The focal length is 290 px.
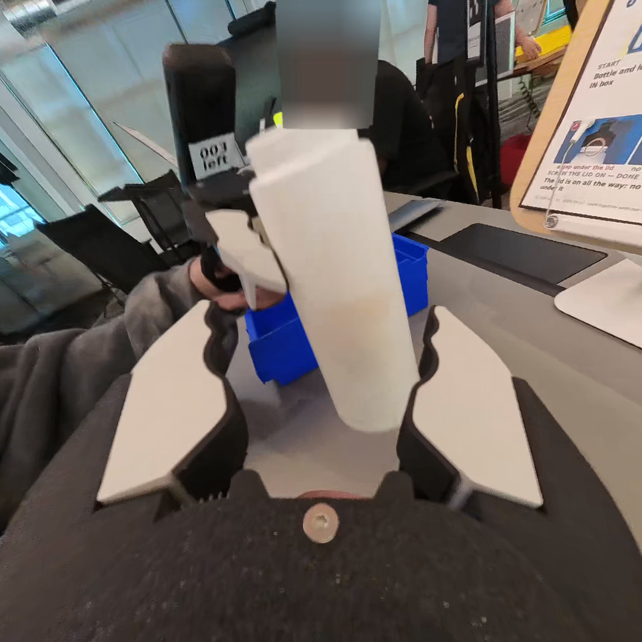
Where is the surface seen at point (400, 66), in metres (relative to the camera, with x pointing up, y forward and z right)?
(3.734, 4.239, 1.181)

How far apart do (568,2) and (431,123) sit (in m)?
1.777

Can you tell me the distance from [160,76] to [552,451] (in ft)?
18.165

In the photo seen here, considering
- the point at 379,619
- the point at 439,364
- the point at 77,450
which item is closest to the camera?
the point at 379,619

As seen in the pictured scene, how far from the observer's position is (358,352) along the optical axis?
0.181 metres

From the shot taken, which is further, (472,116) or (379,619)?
(472,116)

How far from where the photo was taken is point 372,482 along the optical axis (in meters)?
0.282

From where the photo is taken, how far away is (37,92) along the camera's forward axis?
3.734 meters

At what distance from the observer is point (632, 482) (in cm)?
21.3

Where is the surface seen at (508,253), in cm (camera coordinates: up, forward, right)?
(11.7, 49.1, 32.3)

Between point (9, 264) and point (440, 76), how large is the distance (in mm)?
4835

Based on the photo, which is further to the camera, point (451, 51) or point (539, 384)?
point (451, 51)

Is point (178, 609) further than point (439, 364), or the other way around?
point (439, 364)

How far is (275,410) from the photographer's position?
407mm

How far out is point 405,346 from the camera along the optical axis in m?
0.194

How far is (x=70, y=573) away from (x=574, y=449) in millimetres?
100

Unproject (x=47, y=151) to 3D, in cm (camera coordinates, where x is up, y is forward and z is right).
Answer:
(227.8, 393.3, -366.0)

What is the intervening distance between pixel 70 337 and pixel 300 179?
15.45 inches

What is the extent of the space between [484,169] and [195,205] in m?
1.431

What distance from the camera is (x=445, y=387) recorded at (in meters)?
0.080

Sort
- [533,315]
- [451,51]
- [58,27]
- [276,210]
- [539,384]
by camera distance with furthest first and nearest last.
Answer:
[58,27], [451,51], [533,315], [539,384], [276,210]

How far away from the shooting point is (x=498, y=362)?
89mm

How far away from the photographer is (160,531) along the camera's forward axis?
0.048 m
